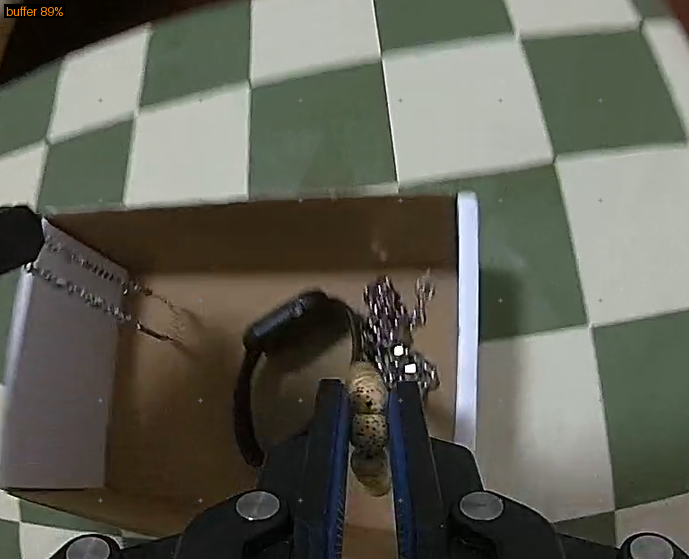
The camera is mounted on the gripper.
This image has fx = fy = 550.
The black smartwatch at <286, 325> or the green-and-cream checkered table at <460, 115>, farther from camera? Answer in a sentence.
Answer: The green-and-cream checkered table, it's more distant.
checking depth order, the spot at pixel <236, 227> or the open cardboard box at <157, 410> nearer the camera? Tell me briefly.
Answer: Should be the spot at pixel <236, 227>.
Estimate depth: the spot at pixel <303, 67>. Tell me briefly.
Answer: Looks like 29.7 cm.
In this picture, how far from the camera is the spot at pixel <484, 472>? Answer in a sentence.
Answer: The camera is 21.6 cm from the spot at pixel <484, 472>.
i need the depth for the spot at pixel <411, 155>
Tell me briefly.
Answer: Estimated at 26.6 cm.
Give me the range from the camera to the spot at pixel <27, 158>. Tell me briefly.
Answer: Close to 33.2 cm.
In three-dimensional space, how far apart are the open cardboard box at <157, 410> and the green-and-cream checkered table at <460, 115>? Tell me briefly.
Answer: Estimated: 21.0 cm.
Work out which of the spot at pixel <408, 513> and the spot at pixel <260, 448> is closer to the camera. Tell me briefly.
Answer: The spot at pixel <408, 513>.
